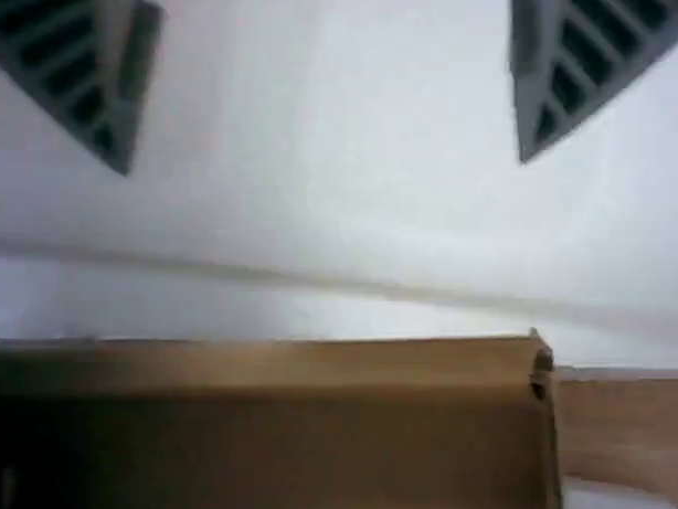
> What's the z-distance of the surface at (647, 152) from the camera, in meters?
0.166 meters
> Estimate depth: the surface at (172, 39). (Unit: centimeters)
14.4 centimeters
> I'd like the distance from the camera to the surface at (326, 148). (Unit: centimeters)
15.4 centimeters
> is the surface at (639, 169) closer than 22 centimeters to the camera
Yes
